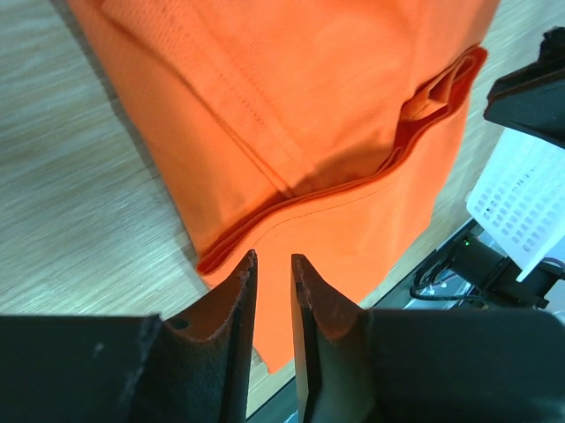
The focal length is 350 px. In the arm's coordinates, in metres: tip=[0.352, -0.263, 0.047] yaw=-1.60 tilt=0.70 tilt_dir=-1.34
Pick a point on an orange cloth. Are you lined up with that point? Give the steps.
Orange cloth: pixel (301, 122)
Where the gripper would land if lowered vertically: (241, 224)
Error right in the picture ~ 0.033 m
Error up in the picture ~ 0.043 m
Picture right, in the arm's axes = (cos(yaw), sin(yaw)) = (cos(-1.60), sin(-1.60)) = (-0.029, -1.000)
Picture up, in the arm's axes = (-sin(yaw), cos(yaw)) = (1.000, -0.029)
Move = error right * picture right + error up * picture up = 0.033 * (-0.029, -1.000) + 0.043 * (1.000, -0.029) = (0.042, -0.034) m
Target = tip + move = (0.352, -0.263) + (0.042, -0.034) = (0.394, -0.297) m
Length of the move = sqrt(0.042**2 + (-0.034)**2) = 0.054 m
Lined up (within 0.02 m)? 0.054 >= 0.02, so no
